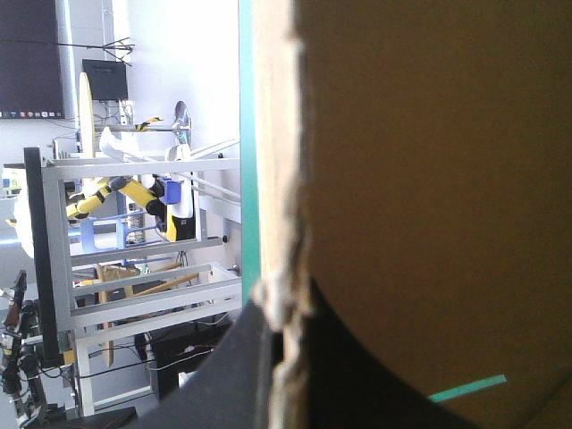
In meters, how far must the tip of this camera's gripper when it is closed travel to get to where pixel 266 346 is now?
0.04

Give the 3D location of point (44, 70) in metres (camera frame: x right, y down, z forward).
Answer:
(-2.202, -1.134, 4.132)

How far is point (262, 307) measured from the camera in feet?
0.32

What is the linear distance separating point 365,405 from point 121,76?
4.71 m

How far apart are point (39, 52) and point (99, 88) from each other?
58.1 centimetres

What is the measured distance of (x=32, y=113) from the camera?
414.7cm

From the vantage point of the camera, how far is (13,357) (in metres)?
2.27

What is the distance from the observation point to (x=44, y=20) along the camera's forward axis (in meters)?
4.07

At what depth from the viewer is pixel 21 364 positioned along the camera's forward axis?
7.447 ft

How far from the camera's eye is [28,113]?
4.12 m

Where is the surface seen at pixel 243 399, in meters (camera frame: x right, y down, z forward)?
(-0.006, 0.030, 0.065)

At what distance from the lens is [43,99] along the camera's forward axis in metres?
4.17

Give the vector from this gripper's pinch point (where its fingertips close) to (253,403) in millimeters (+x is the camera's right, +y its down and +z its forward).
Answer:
(-6, -1, -56)

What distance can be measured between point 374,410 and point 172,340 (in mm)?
3389

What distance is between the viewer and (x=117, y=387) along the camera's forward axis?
122.89 inches

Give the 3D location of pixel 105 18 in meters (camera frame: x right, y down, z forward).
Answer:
(-1.687, -1.660, 4.248)

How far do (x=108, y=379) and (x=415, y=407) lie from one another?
11.508ft

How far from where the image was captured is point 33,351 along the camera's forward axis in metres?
2.29

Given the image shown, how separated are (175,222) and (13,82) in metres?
2.12
